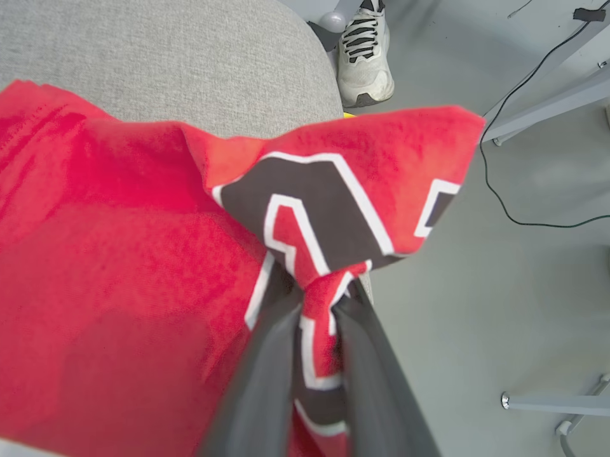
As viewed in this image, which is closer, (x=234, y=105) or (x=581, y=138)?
(x=234, y=105)

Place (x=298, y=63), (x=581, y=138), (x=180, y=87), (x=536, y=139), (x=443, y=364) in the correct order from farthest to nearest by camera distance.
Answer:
(x=581, y=138) → (x=536, y=139) → (x=443, y=364) → (x=298, y=63) → (x=180, y=87)

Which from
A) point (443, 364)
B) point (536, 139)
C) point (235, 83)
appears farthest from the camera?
point (536, 139)

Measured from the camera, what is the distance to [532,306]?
3.077 ft

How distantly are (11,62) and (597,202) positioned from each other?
5.146 ft

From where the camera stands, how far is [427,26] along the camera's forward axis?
3.591 feet

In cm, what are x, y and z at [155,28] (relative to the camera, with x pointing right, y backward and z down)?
(-10.3, -21.0, -13.8)

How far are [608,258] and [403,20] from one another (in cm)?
112.8

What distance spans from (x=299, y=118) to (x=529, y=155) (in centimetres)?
111.3

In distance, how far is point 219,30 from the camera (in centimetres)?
23.9

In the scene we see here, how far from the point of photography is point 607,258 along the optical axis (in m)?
1.101

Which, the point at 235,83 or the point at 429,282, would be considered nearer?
the point at 235,83

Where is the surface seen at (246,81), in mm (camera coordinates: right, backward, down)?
(-44, -236, -112)

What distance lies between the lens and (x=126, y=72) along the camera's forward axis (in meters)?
0.190

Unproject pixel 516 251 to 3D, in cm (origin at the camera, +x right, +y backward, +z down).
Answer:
(65.7, -96.1, 7.1)

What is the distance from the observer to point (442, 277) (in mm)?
791

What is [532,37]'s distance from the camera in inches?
47.43

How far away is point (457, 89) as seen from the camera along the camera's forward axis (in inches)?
39.68

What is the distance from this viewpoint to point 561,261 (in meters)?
1.014

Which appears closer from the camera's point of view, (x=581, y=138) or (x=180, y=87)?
(x=180, y=87)

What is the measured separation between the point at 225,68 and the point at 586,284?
4.307 feet

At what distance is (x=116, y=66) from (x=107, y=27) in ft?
0.102

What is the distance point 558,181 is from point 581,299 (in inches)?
15.99
